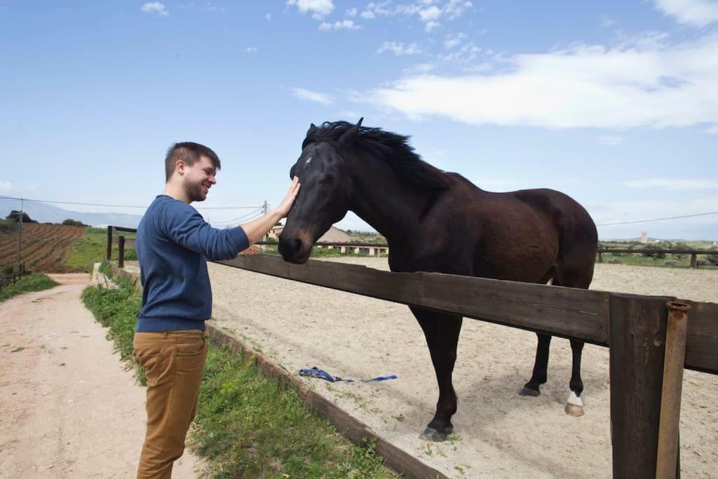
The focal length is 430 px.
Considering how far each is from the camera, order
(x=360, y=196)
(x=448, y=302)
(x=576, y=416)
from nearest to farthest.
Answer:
(x=448, y=302)
(x=360, y=196)
(x=576, y=416)

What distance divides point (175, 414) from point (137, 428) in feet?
7.10

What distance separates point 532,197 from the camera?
4.10 metres

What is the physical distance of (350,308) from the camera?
850cm

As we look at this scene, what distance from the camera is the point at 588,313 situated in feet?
5.52

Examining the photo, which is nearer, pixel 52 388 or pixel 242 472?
pixel 242 472

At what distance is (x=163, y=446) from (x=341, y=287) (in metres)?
1.75

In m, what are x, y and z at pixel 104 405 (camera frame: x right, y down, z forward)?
(-2.51, 1.63, 4.25)

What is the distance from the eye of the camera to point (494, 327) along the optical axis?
22.6 ft

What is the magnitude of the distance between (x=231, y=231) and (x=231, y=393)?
8.13 ft

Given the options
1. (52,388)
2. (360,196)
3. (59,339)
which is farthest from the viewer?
(59,339)

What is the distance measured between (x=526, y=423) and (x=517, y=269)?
4.28ft

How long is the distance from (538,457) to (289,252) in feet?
7.38

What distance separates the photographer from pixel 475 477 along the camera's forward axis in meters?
2.51

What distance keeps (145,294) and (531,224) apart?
2953 mm

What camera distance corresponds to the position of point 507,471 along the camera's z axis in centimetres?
268

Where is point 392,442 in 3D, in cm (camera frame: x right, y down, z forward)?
(22, 131, 278)

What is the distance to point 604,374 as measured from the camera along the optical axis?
476 centimetres

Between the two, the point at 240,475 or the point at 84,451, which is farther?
the point at 84,451

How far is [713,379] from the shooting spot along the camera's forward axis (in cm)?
451

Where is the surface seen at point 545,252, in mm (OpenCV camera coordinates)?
(1592, 114, 3680)

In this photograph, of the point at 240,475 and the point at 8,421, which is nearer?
the point at 240,475

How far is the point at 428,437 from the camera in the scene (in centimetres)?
307
